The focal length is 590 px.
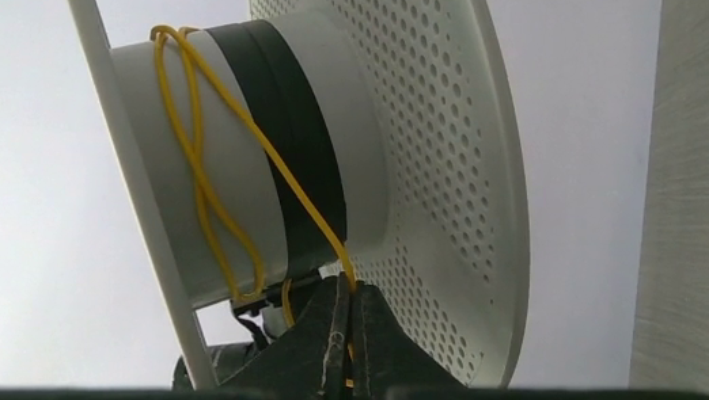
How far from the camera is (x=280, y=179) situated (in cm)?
15.6

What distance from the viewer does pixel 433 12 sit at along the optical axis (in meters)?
0.119

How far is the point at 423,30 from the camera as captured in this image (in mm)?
124

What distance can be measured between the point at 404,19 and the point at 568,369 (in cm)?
67.1

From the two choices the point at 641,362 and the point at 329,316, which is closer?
the point at 329,316

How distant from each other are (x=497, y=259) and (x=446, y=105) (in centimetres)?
3.4

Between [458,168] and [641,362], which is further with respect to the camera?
[641,362]

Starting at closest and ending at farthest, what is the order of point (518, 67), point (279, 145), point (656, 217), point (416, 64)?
point (416, 64) < point (279, 145) < point (656, 217) < point (518, 67)

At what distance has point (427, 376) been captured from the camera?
0.086 m

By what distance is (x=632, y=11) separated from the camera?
0.713 metres

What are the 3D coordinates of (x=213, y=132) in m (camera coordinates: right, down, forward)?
(-0.036, -0.017, 0.151)

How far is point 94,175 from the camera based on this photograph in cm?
75.2

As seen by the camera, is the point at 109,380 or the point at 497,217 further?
the point at 109,380

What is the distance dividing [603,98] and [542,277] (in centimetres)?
22.9

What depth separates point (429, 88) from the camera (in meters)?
0.129

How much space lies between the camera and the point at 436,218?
5.70 inches

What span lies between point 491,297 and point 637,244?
65.1 centimetres

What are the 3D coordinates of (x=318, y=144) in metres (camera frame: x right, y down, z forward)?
(-0.010, -0.015, 0.157)

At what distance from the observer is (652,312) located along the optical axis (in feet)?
1.885

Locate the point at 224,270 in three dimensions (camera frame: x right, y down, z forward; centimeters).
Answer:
(-3.5, 1.9, 15.9)

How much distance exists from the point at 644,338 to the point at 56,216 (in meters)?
0.710

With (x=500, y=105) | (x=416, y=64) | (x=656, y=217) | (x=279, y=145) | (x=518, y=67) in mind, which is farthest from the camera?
(x=518, y=67)

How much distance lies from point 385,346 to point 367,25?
8.5 centimetres
